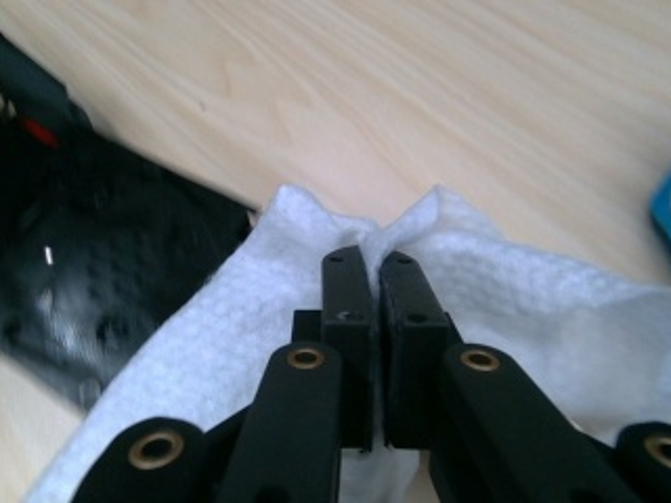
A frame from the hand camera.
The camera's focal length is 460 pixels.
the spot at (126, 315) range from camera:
11.6 centimeters.
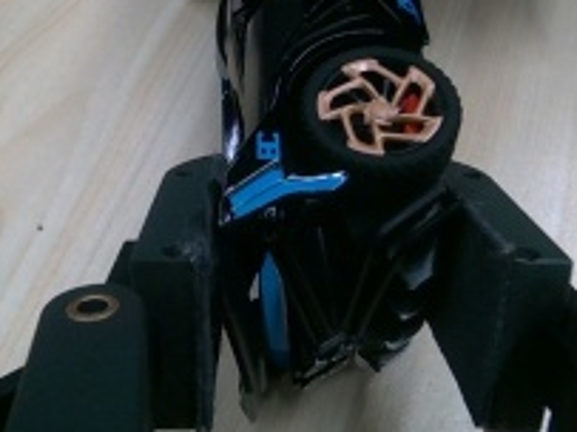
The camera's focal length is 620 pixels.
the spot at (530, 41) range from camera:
17.7 centimeters.
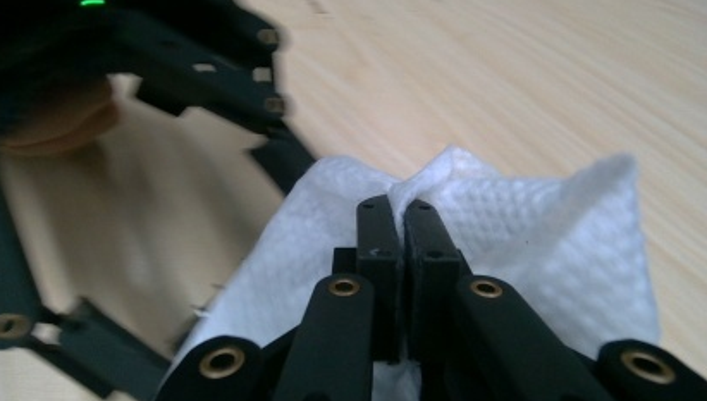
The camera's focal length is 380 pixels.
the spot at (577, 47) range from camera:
24.2 centimeters.
